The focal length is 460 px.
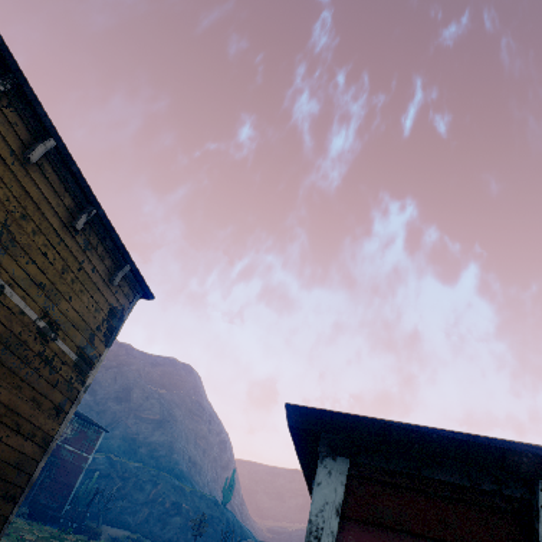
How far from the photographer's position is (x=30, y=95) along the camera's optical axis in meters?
7.07

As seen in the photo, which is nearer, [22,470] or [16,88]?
[16,88]

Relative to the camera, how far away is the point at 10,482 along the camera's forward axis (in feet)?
29.0

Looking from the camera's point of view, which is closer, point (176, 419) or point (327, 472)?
point (327, 472)

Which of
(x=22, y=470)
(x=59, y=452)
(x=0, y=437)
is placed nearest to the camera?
(x=0, y=437)

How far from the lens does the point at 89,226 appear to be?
9.30 metres

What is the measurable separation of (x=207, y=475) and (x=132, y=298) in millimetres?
70058

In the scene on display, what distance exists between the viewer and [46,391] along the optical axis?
9.18m

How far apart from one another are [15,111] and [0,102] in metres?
0.28

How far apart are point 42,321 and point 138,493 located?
53087 mm

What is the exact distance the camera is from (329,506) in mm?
2687

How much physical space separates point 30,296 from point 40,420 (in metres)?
2.39

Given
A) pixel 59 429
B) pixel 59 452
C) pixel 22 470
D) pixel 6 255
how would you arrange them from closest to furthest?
pixel 6 255 → pixel 22 470 → pixel 59 429 → pixel 59 452

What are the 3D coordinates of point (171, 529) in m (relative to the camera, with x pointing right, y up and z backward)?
(-9.60, -26.04, -53.03)

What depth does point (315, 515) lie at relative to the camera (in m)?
2.68

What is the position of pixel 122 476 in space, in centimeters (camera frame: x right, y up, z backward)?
(-1588, -2229, -5739)

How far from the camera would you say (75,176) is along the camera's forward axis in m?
8.35

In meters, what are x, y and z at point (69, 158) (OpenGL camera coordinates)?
(-3.34, 1.97, -8.07)

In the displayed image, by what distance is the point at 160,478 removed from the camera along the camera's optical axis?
58.1m

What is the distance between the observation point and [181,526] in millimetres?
53553

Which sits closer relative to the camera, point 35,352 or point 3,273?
point 3,273

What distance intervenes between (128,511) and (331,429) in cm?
5827

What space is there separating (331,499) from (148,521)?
57.3 m
